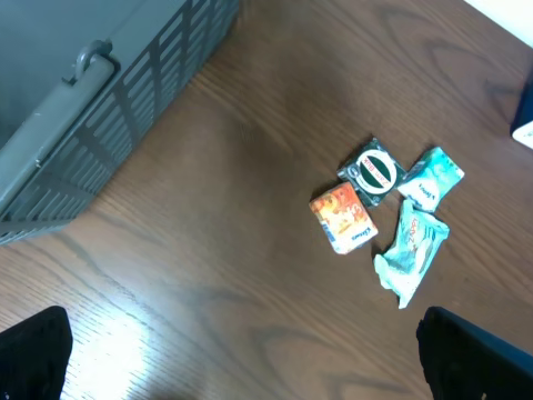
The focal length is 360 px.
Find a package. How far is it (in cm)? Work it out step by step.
Position in the image: (339, 209)
Edge pixels: (328, 191), (359, 246)
Size in the image = sqrt((359 - 328)^2 + (246 - 191)^2) = 63 px
Actual size: about 7.6 cm
Depth = focal length * actual size / size in the image = 360 * 7.6 / 63 = 43.4 cm
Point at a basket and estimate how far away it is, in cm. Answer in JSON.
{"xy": [8, 98], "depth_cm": 39.0}
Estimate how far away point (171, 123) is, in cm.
44.3
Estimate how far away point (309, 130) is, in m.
0.470
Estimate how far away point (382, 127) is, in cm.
48.6
